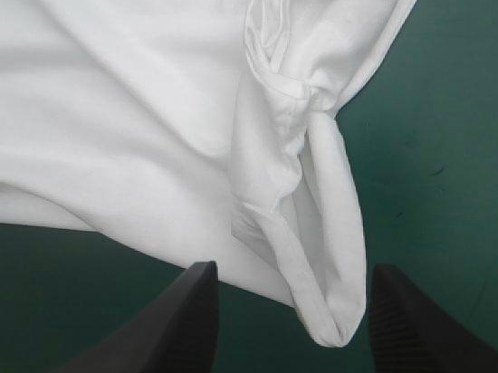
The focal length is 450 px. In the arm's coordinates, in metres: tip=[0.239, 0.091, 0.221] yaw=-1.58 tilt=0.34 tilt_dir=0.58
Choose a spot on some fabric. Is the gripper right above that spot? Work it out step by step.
Fabric: pixel (169, 108)
Spot straight below the gripper: (331, 225)
Offset right in the image ≈ -0.100 m
Offset up in the image ≈ 0.059 m
Image right, in the arm's axes = (cos(yaw), sin(yaw)) = (cos(-1.58), sin(-1.58)) = (-0.009, -1.000)
Image up, in the arm's axes = (-sin(yaw), cos(yaw)) = (1.000, -0.009)
Move = offset right * image right + offset up * image up = -0.100 * (-0.009, -1.000) + 0.059 * (1.000, -0.009) = (0.060, 0.099) m
Goal = tip + move = (0.239, 0.091) + (0.060, 0.099) = (0.299, 0.190) m
Distance to move = sqrt(0.060^2 + 0.099^2) = 0.116 m
Lined up (within 0.02 m)? 0.116 >= 0.02, so no
